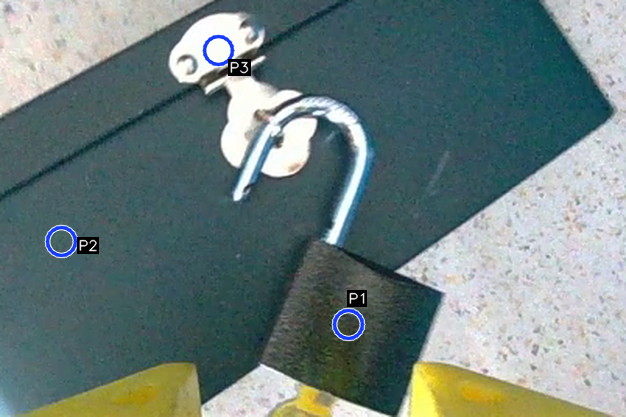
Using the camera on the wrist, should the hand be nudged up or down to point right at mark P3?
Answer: up
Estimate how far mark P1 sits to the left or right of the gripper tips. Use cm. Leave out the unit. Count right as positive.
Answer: +0.9
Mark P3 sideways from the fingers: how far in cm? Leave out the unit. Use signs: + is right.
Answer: -1.9
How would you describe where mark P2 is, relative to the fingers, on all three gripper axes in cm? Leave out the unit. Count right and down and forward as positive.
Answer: [-5.1, -0.1, +4.0]
